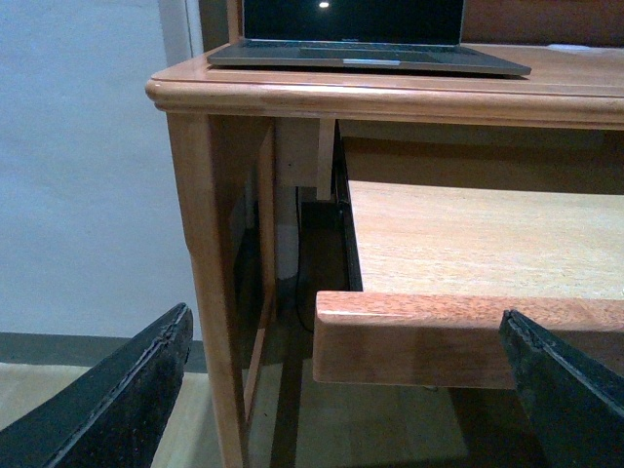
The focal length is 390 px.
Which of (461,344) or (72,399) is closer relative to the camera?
(72,399)

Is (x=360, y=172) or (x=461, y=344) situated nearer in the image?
(x=461, y=344)

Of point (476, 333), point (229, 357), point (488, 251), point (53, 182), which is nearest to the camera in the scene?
point (476, 333)

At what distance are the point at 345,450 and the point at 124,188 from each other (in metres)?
0.663

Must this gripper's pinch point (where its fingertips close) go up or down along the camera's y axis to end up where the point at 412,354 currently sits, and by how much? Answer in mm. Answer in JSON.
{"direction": "down", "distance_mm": 32}

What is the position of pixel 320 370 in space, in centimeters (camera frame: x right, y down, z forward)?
(0.4, 6.4, 19.0)

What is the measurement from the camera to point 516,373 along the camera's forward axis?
0.095m

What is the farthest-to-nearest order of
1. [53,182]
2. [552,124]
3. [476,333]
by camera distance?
[53,182] → [552,124] → [476,333]

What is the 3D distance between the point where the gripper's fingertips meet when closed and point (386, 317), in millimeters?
77

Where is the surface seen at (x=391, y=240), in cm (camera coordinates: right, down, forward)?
(5.4, 0.0, 26.3)

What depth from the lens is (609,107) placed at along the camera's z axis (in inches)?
11.63

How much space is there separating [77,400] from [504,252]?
0.830ft

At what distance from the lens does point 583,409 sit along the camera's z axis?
0.075m

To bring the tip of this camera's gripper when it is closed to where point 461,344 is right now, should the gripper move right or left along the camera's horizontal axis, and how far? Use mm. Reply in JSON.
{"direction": "right", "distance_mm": 59}

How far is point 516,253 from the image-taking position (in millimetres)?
254

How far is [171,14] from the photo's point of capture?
1.806ft

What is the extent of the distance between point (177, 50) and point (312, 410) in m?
0.746

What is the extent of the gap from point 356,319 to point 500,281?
10.6cm

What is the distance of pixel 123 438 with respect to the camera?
2.80 inches

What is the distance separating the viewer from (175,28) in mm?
565

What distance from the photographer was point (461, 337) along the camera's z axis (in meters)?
0.175

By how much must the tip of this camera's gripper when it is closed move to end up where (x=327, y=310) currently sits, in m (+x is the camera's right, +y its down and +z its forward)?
(-0.002, 0.010, 0.073)

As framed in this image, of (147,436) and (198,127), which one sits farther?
(198,127)

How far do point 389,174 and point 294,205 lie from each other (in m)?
0.597

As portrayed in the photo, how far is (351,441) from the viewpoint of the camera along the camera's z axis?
2.643 ft

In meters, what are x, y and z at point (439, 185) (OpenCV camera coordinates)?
(0.112, -0.047, 0.341)

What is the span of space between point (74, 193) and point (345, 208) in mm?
579
